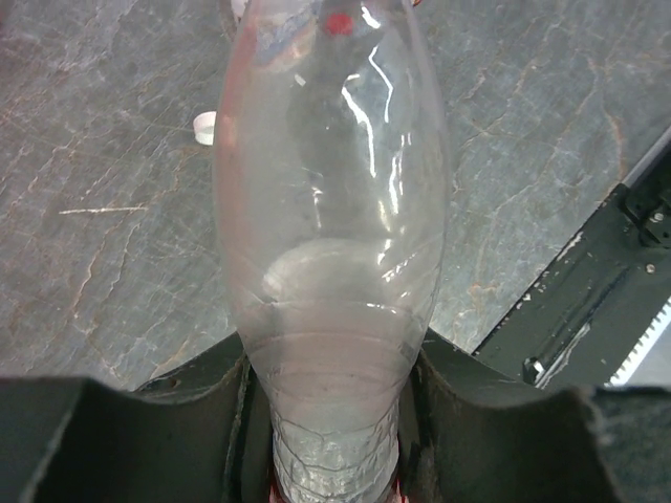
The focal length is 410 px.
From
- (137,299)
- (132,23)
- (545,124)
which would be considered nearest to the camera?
(137,299)

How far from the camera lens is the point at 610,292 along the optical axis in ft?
1.321

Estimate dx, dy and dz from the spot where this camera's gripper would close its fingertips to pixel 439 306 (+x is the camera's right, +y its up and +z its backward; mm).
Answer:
(91, -30, -226)

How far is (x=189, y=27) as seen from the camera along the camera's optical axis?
0.384 meters

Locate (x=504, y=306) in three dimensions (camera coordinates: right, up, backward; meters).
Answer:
(0.153, -0.051, -0.385)

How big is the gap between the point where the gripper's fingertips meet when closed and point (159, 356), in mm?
240

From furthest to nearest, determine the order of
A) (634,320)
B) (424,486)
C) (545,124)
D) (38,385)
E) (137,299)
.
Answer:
1. (545,124)
2. (634,320)
3. (137,299)
4. (424,486)
5. (38,385)

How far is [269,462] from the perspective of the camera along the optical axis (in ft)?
0.358

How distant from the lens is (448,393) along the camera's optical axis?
0.069 m

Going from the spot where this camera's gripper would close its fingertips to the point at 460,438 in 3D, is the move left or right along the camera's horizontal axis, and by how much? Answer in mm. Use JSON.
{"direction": "right", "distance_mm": 19}

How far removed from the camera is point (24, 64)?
1.160 ft

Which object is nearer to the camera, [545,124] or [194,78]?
[194,78]

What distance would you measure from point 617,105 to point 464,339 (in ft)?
1.044

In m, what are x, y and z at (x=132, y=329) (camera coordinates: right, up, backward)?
(-0.169, -0.062, -0.330)

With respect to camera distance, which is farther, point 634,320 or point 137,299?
point 634,320

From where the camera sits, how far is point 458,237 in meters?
0.390

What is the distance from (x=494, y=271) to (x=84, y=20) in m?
0.443

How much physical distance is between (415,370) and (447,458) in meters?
0.027

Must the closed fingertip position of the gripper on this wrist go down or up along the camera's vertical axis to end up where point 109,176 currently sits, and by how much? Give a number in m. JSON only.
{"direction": "up", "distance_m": 0.085}

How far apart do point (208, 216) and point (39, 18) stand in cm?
23.4

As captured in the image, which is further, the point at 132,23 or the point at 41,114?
the point at 132,23

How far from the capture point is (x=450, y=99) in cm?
41.7

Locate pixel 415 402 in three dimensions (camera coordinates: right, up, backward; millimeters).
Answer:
(16, -34, -91)

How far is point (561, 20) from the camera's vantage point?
0.459 metres

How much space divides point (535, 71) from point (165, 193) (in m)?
0.399

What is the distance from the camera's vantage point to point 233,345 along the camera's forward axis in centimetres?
9.8
